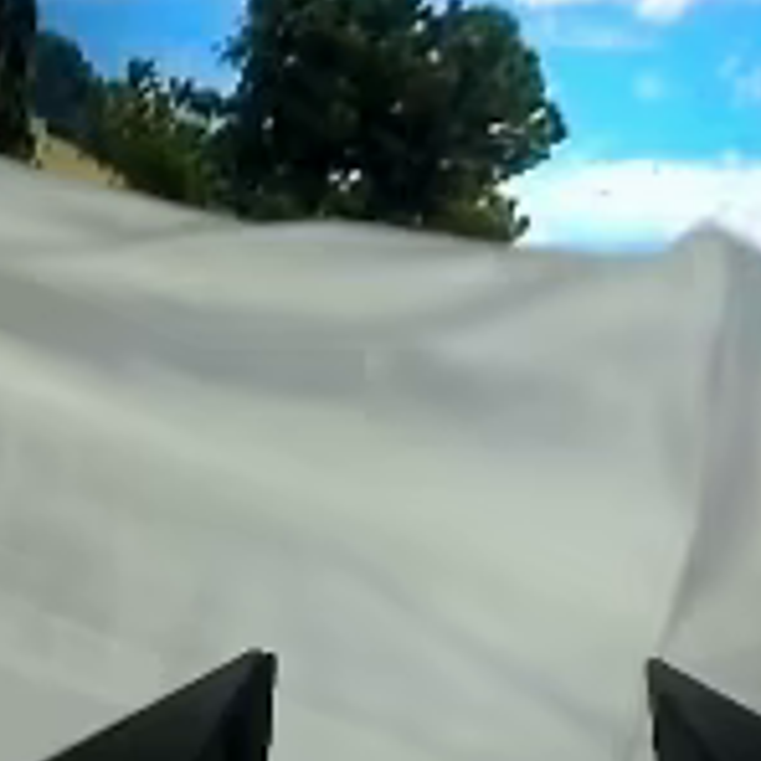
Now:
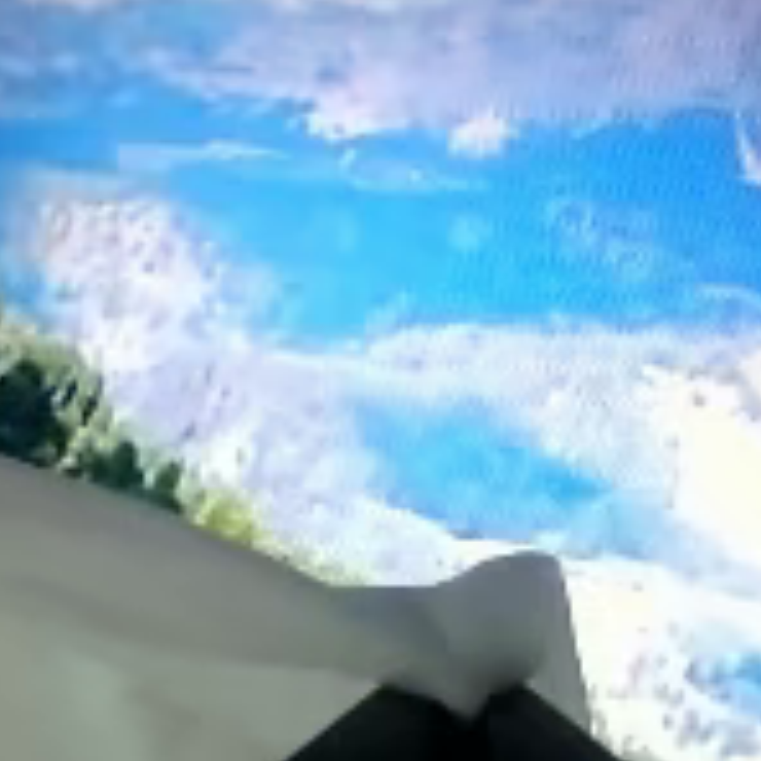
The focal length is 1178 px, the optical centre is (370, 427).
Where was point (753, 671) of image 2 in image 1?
out of view
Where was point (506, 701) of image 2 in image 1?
on the gripper
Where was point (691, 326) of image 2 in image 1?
out of view
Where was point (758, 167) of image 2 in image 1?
out of view
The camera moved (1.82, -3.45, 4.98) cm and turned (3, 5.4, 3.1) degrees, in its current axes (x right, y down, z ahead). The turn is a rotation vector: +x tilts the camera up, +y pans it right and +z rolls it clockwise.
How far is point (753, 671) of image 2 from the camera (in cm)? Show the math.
In image 1: out of view, so can't triangulate
Depth by eye ≈ 24.6 cm
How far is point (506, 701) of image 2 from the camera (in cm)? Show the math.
In image 1: it moves with the camera, so can't triangulate
Depth by eye ≈ 14.2 cm
